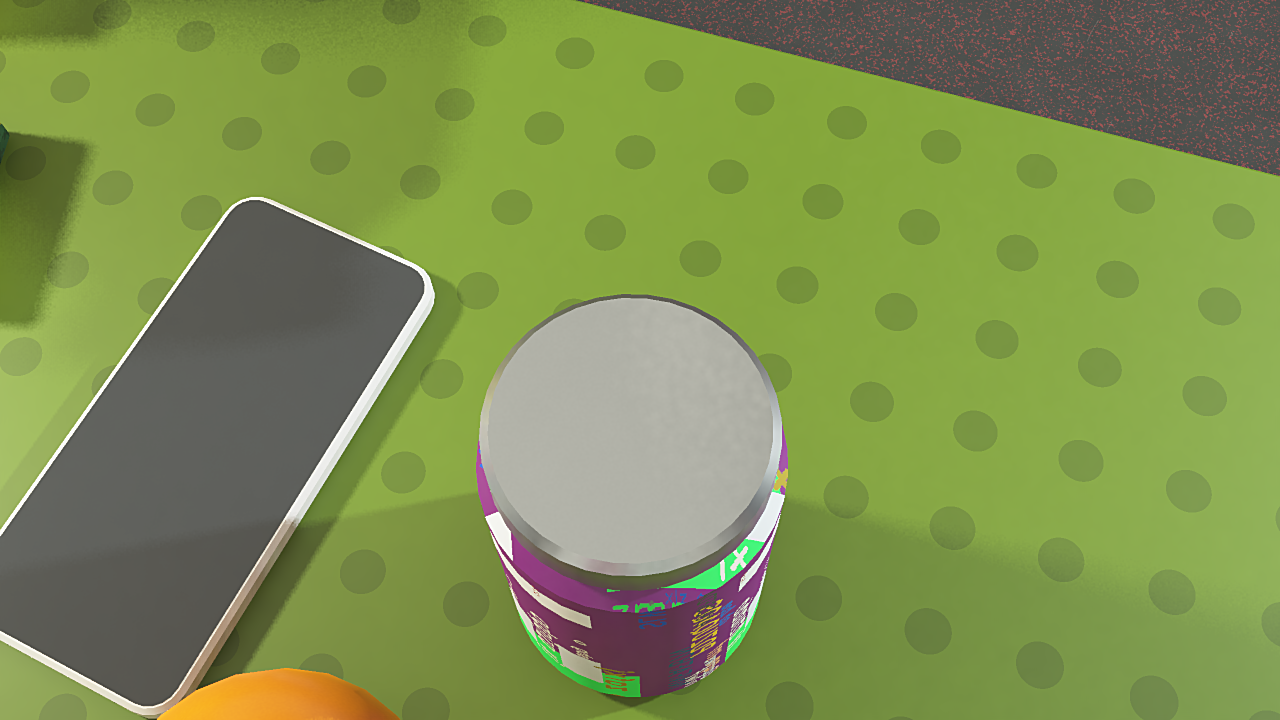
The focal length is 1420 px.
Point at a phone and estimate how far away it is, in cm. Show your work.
Location: (203, 453)
Edge pixels: (60, 671), (334, 228)
Span in pixels = sqrt((334 - 60)^2 + (671 - 228)^2) = 521 px
Real span ≈ 14.9 cm
Distance = focal length * real span / span in pixels = 1420 * 14.9 / 521 = 40.6 cm
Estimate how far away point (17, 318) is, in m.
0.44
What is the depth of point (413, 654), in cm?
39.1
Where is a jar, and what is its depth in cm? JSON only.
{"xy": [633, 489], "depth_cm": 28.9}
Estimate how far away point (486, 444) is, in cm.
29.4
